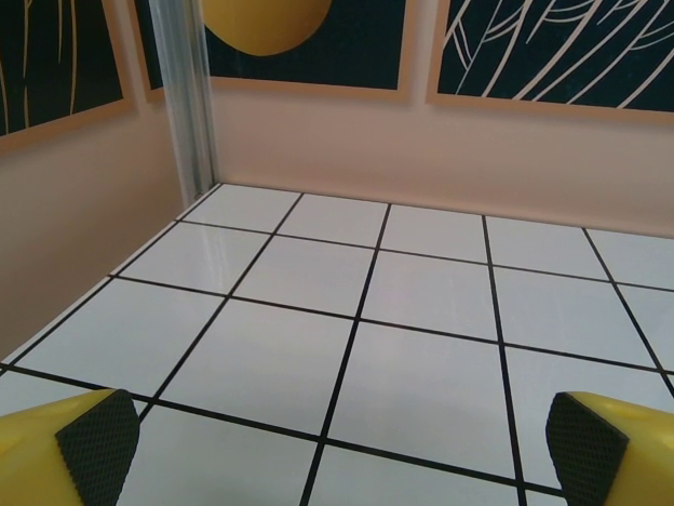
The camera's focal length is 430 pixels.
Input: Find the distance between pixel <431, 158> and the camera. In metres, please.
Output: 0.479
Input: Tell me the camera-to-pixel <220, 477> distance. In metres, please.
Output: 0.205
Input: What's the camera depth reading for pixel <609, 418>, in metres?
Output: 0.075
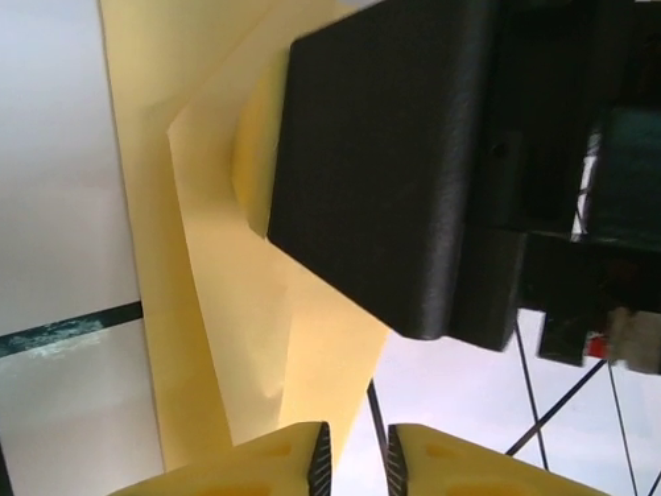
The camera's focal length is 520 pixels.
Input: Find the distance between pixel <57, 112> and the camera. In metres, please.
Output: 0.115
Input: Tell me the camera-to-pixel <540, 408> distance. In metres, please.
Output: 0.240
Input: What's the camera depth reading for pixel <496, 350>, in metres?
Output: 0.083
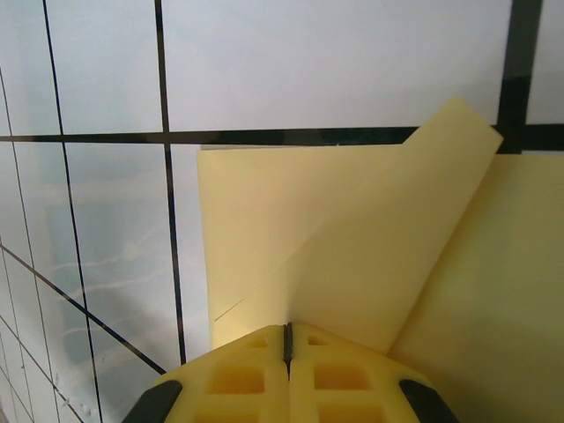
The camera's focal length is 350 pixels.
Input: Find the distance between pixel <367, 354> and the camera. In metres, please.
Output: 0.072
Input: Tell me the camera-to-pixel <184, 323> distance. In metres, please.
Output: 0.132
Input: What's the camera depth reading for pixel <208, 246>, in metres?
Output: 0.111
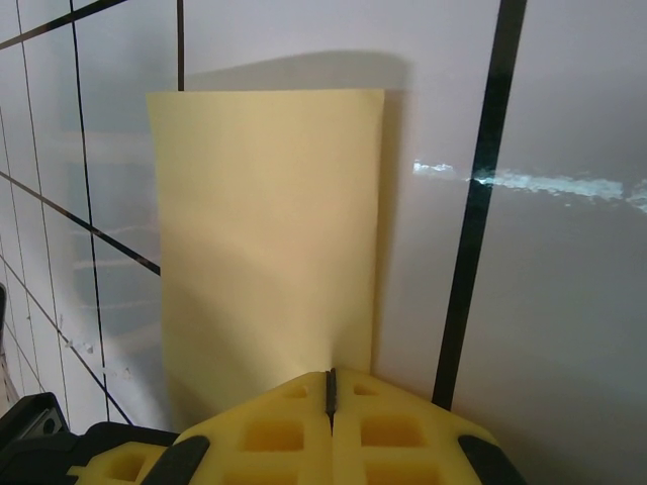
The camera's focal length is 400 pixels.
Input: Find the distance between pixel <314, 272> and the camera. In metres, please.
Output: 0.093
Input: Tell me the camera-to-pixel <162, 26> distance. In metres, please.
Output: 0.128
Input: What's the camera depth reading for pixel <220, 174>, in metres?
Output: 0.112
